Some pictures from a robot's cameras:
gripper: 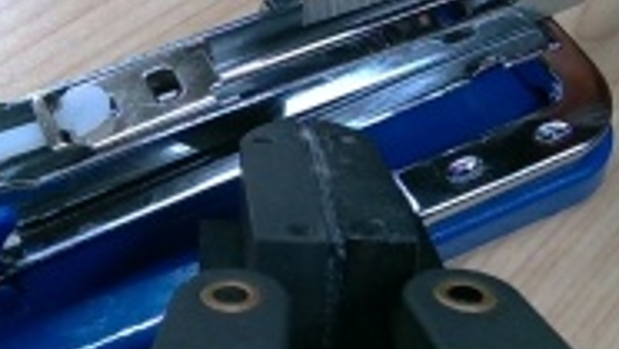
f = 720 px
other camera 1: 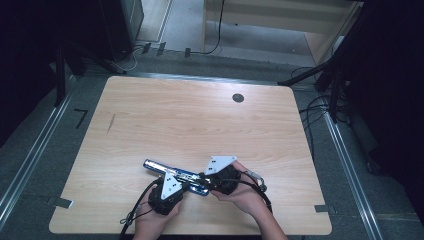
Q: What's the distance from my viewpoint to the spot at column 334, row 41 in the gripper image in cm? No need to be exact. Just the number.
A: 11
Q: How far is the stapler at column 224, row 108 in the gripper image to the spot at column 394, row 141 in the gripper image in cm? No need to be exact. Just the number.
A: 3
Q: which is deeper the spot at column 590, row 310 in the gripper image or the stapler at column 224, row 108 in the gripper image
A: spot at column 590, row 310 in the gripper image
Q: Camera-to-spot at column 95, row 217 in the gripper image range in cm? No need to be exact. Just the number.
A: 10
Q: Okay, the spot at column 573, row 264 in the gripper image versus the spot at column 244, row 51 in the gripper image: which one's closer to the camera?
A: spot at column 244, row 51 in the gripper image
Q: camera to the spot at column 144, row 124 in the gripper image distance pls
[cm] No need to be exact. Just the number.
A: 10
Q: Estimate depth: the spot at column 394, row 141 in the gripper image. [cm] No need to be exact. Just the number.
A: 12
